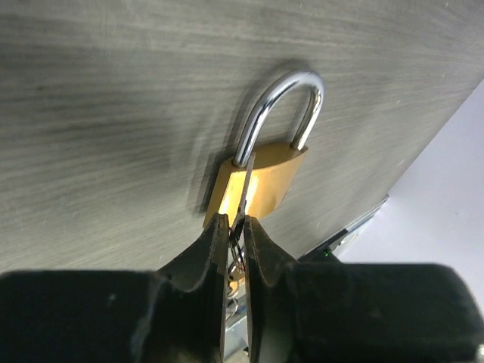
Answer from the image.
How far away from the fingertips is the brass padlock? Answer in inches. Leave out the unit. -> 1.6
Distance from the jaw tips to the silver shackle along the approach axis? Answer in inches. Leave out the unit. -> 1.8
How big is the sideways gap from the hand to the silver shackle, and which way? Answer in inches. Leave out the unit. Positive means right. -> 1.2
